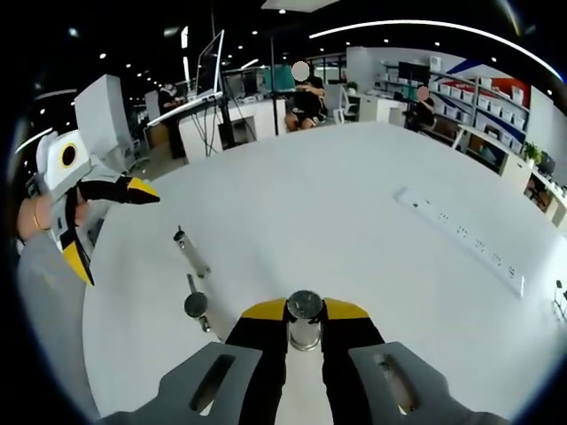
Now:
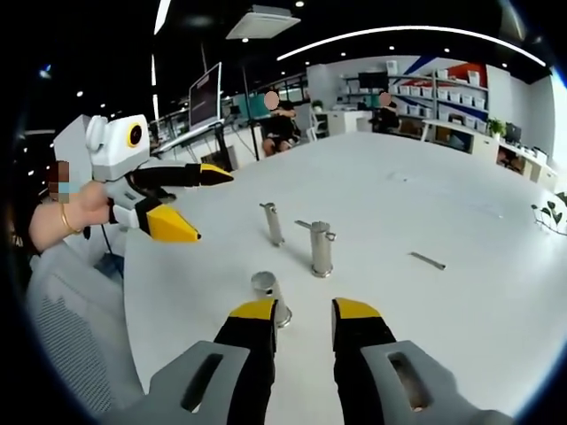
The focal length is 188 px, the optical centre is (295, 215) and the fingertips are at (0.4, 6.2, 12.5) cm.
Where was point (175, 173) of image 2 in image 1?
[108, 188]
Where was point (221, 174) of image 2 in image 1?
[147, 194]
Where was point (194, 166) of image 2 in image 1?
[123, 182]
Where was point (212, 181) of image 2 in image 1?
[141, 199]
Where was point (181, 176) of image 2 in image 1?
[113, 191]
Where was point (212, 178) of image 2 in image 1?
[140, 197]
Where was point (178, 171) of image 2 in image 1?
[110, 186]
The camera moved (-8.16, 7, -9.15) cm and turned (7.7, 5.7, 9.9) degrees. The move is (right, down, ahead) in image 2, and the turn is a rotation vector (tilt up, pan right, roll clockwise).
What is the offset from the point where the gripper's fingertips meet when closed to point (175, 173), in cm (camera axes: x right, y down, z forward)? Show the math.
In image 1: (108, 188)
Lens distortion: too large to triangulate
Depth ~ 19.3 cm
Right of the camera ~ -14.7 cm
Down from the camera ~ -5.1 cm
Offset = (right, down, depth) - fingertips = (-14.7, -5.1, 19.3) - (0.4, 6.2, 12.5) = (-15.1, -11.3, 6.8) cm
If I closed now, would that point be between the fingertips? no
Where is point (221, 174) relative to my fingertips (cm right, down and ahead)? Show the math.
In image 1: (147, 194)
Lens distortion: too large to triangulate
Depth ~ 21.5 cm
Right of the camera ~ -9.2 cm
Down from the camera ~ -5.0 cm
Offset = (right, down, depth) - fingertips = (-9.2, -5.0, 21.5) - (0.4, 6.2, 12.5) = (-9.6, -11.2, 9.0) cm
If I closed now, would that point be between the fingertips? no
